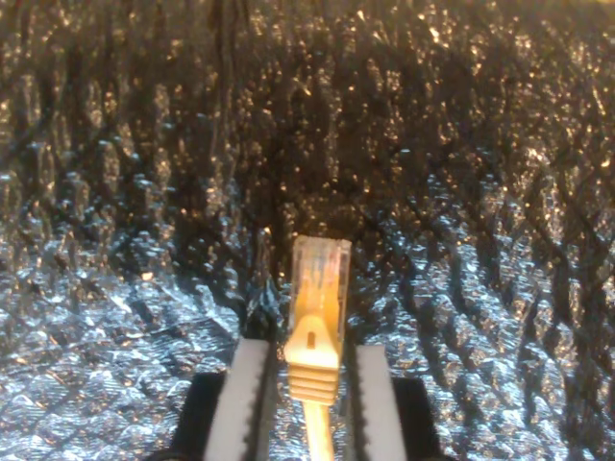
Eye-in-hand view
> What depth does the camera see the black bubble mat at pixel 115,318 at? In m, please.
0.140 metres.
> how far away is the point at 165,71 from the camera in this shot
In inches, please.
4.8 inches.
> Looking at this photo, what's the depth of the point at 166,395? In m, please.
0.150 metres.
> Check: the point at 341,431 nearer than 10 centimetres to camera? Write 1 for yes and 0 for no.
0
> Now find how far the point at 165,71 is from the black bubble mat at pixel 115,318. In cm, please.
5.9 centimetres.
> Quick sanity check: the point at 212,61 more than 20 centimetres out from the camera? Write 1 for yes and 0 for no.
0
